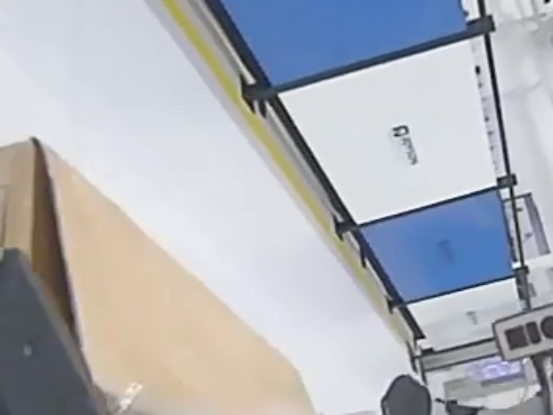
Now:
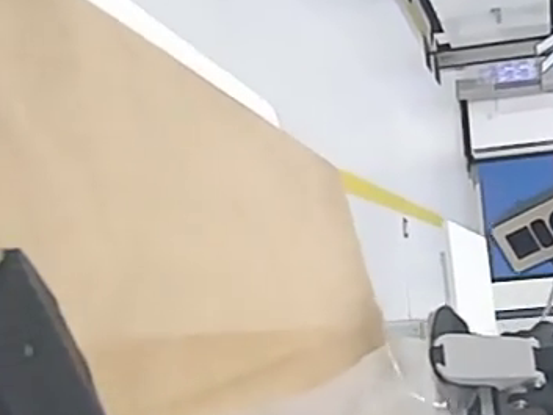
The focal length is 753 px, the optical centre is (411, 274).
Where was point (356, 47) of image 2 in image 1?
[347, 355]
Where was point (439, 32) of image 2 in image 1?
[421, 337]
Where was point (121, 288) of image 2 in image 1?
[161, 367]
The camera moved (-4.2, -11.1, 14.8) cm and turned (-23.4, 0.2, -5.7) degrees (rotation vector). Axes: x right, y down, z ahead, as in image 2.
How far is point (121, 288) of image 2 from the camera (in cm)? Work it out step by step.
Match in image 1: (161, 367)
Lens distortion: small
Without the rotation = (161, 367) rotated by (23.4, -0.2, 5.7) degrees = (155, 26)
Parallax in y = 26 - 288 = -262 px
Pixels from centre = 26 - 274 = -248 px
Depth = (focal length × move down - pixels from centre × move ahead) / parallax = (753 × (-11.1) - (-248) × 14.8) / (-262) = (-8358.3 - (-3670.4)) / (-262) = -4687.9 / (-262) = 17.9 cm
